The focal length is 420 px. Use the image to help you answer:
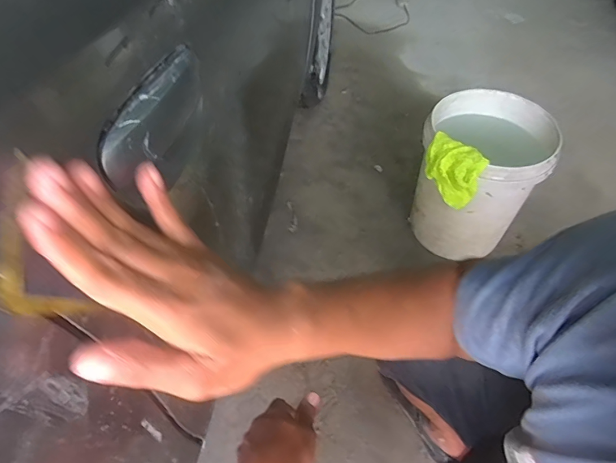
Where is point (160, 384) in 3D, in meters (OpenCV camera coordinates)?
(-0.083, 0.085, 0.233)

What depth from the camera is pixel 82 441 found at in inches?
9.87

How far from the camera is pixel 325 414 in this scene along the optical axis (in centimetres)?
96.5

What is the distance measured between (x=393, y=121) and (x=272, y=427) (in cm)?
140.2

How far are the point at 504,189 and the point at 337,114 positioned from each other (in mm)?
884

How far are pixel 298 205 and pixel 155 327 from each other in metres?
1.115

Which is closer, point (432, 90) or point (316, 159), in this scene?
point (316, 159)

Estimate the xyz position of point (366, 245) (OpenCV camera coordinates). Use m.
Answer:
(0.179, 0.044, 1.275)

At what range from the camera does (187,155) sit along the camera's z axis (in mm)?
364

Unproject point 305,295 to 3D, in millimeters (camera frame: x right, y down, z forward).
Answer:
(-2, 47, 302)

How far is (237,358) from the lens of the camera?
25.3 centimetres

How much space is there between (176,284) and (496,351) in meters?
0.240

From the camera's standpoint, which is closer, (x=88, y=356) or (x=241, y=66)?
(x=88, y=356)

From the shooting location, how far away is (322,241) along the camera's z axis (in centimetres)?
127.7

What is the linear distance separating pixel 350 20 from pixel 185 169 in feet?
6.651

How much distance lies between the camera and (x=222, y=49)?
111.5 cm

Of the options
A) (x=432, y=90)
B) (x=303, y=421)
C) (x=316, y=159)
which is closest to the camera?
(x=303, y=421)

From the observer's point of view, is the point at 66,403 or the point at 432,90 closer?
the point at 66,403

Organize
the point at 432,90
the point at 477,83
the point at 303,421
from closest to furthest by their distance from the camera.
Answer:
1. the point at 303,421
2. the point at 432,90
3. the point at 477,83

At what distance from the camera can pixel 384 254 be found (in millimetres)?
1248

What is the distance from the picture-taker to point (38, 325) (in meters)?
0.208

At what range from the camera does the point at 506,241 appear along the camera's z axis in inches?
50.47

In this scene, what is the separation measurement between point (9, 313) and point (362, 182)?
50.26 inches
